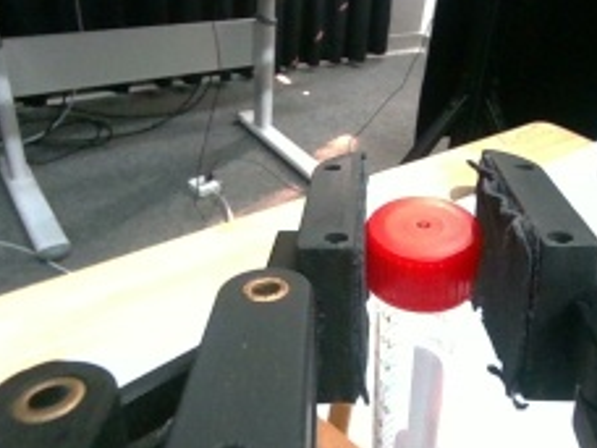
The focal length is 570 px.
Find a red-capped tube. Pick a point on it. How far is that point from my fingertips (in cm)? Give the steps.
Where the fingertips would meet: pixel (417, 219), depth ≈ 11.4 cm
Red-capped tube: pixel (420, 299), depth ≈ 9.0 cm
Ahead = object depth - fingertip depth = 9.0 - 11.4 = -2.4 cm
Right of the fingertips ≈ -0.1 cm
Down from the fingertips ≈ 1.1 cm
Distance = sqrt(ahead^2 + right^2 + down^2) = sqrt((-2.4)^2 + (-0.1)^2 + 1.1^2) = 2.6 cm
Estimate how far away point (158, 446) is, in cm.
6.1
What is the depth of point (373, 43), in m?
2.78
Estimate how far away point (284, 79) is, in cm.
246.6
